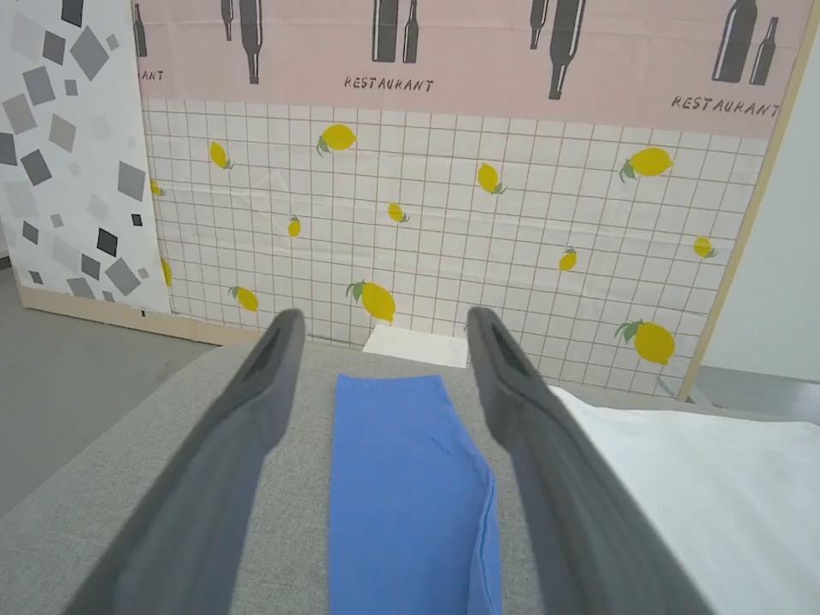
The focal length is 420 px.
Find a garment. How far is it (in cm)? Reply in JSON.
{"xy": [413, 522], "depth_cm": 26.9}
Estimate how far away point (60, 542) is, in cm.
25.5
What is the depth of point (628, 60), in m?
0.720
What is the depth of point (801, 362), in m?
0.975
